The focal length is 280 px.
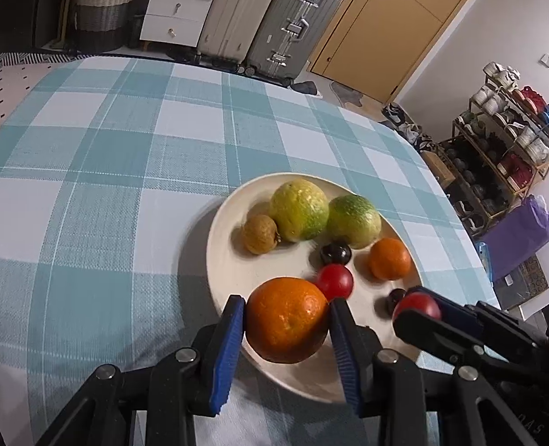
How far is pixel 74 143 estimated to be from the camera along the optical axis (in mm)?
200

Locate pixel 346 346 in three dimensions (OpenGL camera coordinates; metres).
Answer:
(0.025, -0.044, -0.088)

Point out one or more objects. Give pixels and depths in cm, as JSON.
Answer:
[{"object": "red tomato", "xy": [335, 281], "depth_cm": 18.9}, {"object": "blue-and-white checked tablecloth", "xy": [93, 175], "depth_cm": 19.2}, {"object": "shoe rack", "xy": [508, 140], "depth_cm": 115.4}, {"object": "cream plate", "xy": [228, 265], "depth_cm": 18.8}, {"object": "brown kiwi", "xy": [259, 233], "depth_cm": 19.1}, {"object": "large orange", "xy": [286, 325], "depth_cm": 10.8}]

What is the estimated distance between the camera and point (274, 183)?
0.24 m

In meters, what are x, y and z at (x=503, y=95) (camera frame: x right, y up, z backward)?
(1.370, 0.799, -1.087)

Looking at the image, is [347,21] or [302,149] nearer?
[302,149]

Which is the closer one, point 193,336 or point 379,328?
point 193,336

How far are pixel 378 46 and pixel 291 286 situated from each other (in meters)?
2.38

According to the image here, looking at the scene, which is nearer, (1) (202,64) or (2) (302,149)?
(2) (302,149)

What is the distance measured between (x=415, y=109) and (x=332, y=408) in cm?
251.3

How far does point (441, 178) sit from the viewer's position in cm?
137.6

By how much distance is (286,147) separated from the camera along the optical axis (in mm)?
319

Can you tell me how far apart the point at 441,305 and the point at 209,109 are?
0.31m

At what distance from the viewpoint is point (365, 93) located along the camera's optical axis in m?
2.19

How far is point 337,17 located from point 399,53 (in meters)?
0.66

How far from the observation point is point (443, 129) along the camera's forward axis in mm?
1791

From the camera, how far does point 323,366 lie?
6.73 inches

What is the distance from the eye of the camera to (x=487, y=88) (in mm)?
1155
